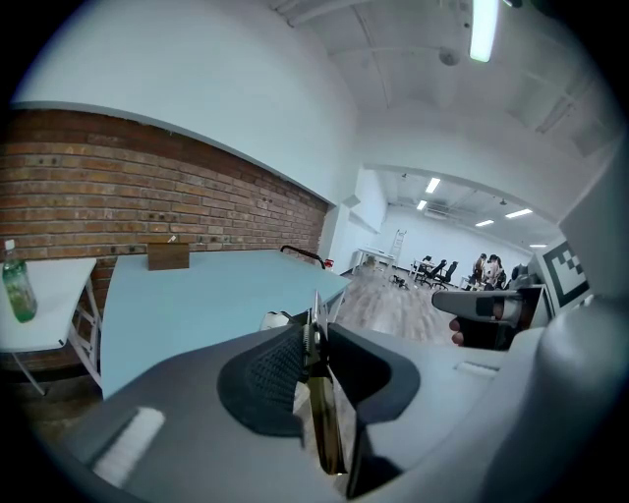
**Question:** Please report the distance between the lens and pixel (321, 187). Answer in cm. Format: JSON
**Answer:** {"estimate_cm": 156.7}

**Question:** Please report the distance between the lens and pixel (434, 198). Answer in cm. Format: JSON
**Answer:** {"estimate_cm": 434.5}

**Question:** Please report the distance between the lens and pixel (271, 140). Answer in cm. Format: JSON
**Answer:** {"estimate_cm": 87.6}

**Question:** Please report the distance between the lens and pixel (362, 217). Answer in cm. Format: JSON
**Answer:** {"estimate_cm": 317.3}

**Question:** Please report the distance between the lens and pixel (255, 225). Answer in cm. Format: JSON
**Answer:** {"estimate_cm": 115.2}

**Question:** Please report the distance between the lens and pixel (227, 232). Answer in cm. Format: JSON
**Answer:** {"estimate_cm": 96.1}

